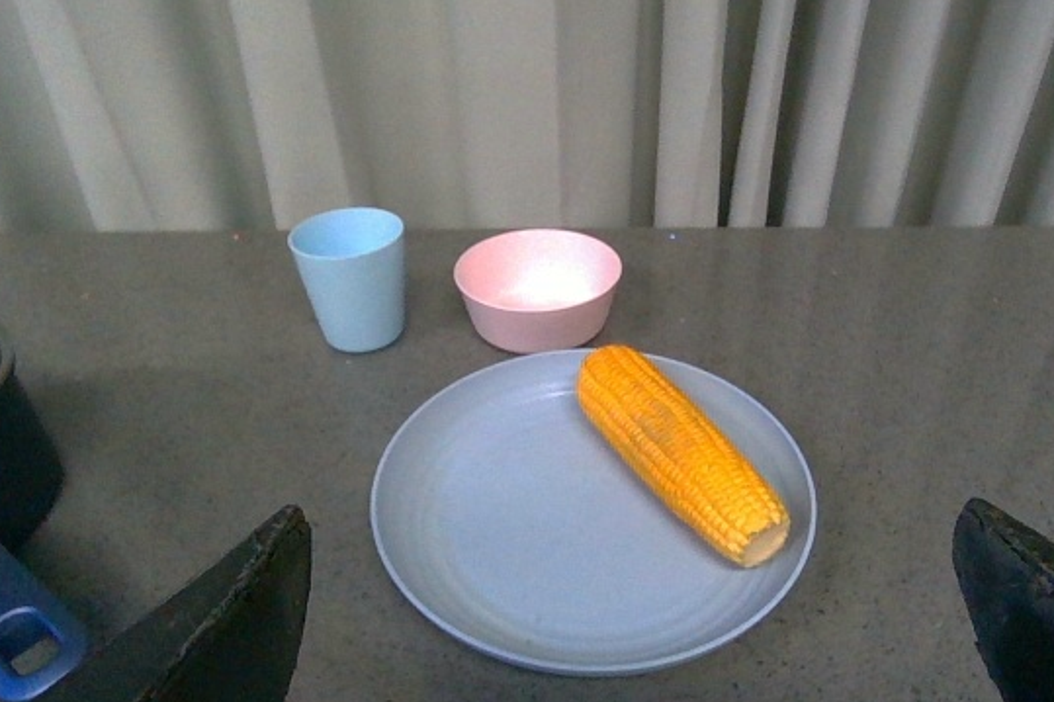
**What sign is the light blue cup's horizontal offset from centre if leftward counts as positive, positive or negative?**
positive

**Measuring x from the photo's centre, increasing to the right, is the light blue cup's horizontal error positive or negative?**
negative

